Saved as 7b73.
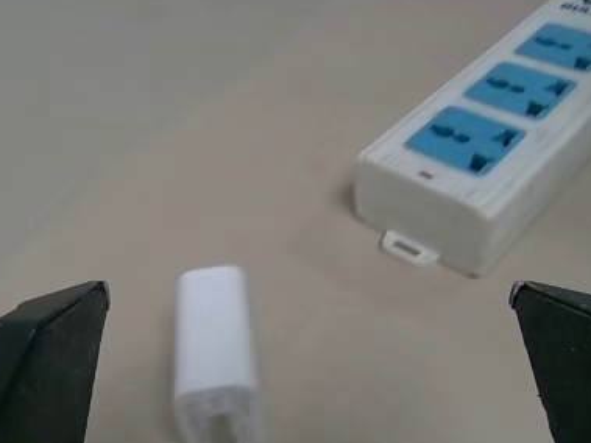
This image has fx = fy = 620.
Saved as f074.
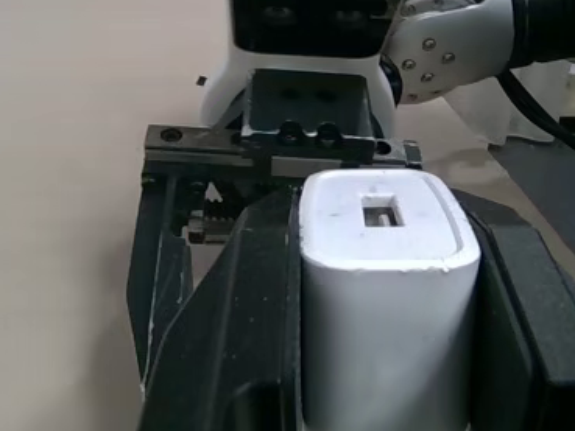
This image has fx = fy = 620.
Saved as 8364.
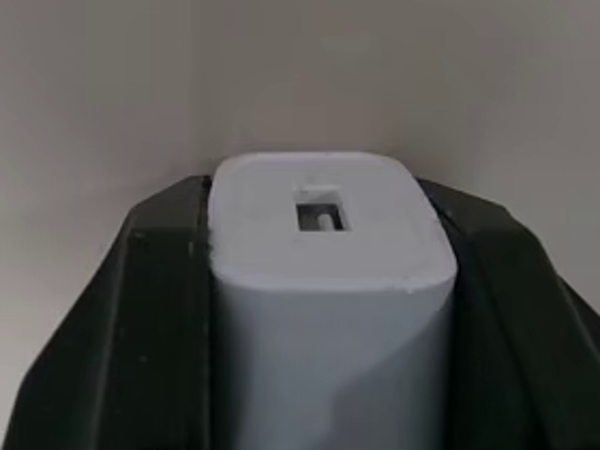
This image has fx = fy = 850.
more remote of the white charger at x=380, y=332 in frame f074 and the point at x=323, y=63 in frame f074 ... The point at x=323, y=63 in frame f074
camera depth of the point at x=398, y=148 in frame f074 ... 18.0 centimetres
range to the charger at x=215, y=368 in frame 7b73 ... 18.1 centimetres
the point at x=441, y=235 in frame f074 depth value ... 7.7 centimetres
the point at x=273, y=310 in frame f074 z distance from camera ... 6.7 centimetres
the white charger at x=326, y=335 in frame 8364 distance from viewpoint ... 7.5 centimetres
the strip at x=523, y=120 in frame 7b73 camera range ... 25.3 centimetres
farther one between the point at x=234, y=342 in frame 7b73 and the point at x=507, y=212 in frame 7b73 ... The point at x=507, y=212 in frame 7b73
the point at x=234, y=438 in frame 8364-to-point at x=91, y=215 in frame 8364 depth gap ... 2.2 centimetres
